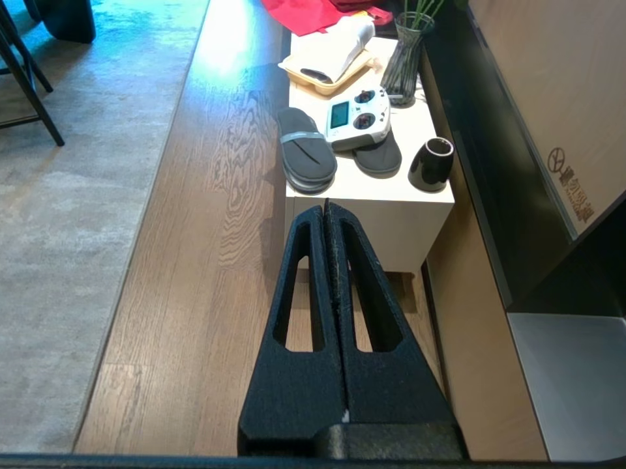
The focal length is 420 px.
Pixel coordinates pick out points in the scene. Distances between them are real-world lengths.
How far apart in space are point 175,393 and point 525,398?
786mm

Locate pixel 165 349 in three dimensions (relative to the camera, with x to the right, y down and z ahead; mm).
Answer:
(-398, 309, 1096)

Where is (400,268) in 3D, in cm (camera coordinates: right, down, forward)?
(24.0, 9.5, 118.4)

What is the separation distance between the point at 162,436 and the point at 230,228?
25.25 inches

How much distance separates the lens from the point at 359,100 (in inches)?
40.96

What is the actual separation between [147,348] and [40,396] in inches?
10.78

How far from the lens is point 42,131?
5.106 feet

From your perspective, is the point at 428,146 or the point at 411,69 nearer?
the point at 428,146

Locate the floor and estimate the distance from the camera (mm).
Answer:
(184, 273), 1240 mm

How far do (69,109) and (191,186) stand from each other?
2.271ft

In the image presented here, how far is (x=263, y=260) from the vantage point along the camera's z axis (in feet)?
4.24

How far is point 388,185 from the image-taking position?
971 mm

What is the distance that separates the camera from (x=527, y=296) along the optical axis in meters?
0.81

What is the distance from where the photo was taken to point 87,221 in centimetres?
131.8

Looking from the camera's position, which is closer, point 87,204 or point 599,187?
point 599,187

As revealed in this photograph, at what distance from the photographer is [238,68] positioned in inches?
75.09

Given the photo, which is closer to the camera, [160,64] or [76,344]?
[76,344]

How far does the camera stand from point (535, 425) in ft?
2.36
